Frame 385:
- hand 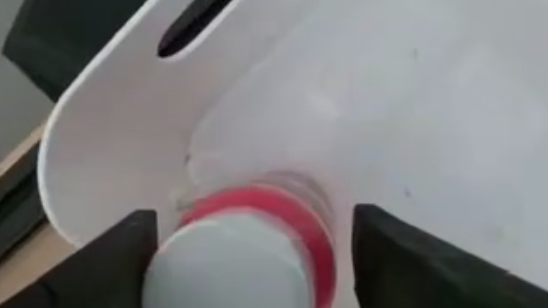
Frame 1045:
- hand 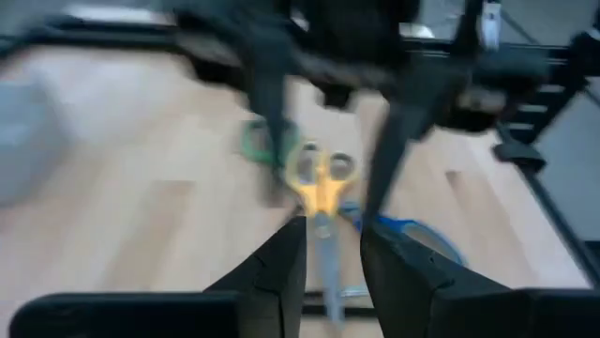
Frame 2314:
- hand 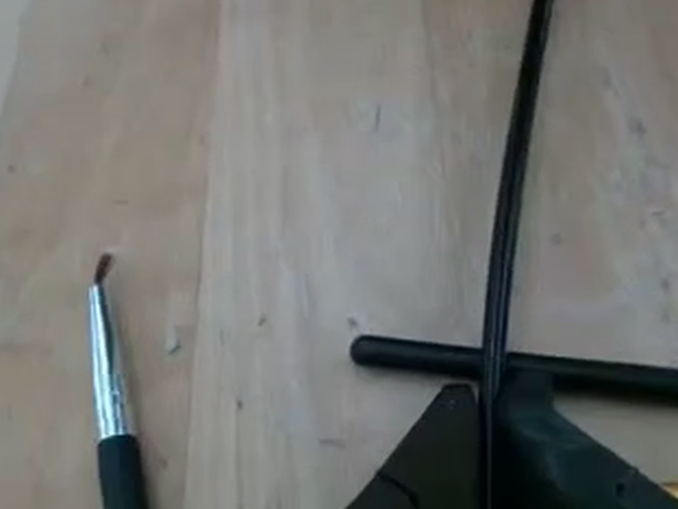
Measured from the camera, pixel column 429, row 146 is 13.3cm away.
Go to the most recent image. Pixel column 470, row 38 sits 14.4cm from the camera.
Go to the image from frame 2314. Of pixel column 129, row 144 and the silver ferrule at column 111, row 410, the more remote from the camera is pixel column 129, row 144.
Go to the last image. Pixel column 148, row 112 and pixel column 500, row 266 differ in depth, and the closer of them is pixel column 500, row 266.
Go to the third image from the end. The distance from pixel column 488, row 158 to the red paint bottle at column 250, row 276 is 11.6cm.
